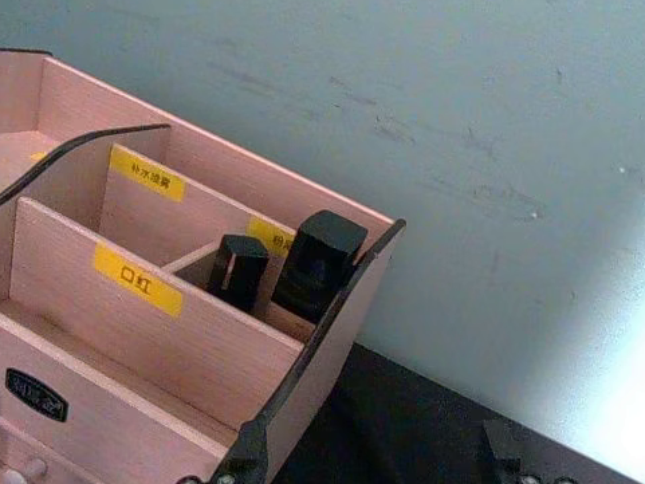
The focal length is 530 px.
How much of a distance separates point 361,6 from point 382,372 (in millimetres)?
267

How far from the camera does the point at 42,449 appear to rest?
0.705 feet

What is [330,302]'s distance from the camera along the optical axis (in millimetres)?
239

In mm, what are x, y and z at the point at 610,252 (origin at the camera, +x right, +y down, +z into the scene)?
(206, 8, 366)

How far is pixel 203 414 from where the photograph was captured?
255mm

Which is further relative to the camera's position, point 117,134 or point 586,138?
point 586,138

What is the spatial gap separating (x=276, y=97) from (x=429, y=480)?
29.4 centimetres

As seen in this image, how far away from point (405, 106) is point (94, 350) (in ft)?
0.845

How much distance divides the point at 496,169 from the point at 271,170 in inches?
6.37

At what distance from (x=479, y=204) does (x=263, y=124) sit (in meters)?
0.178

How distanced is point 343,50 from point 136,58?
17.5 centimetres

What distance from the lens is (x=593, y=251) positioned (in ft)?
1.213

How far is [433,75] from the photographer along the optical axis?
0.369m

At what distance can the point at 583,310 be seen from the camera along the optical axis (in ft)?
1.261

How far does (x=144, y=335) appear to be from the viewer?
0.255 m

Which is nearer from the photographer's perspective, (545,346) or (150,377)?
(150,377)

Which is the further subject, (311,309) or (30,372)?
(311,309)

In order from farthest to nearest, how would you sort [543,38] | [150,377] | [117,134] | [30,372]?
[543,38] > [117,134] > [150,377] > [30,372]

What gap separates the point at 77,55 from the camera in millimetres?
458

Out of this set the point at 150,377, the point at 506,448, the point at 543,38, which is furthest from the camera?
the point at 543,38

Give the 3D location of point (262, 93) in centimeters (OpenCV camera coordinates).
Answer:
(-4.6, -11.4, 41.5)

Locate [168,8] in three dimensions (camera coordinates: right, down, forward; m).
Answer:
(-0.117, -0.178, 0.418)

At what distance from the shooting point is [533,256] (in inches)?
15.14
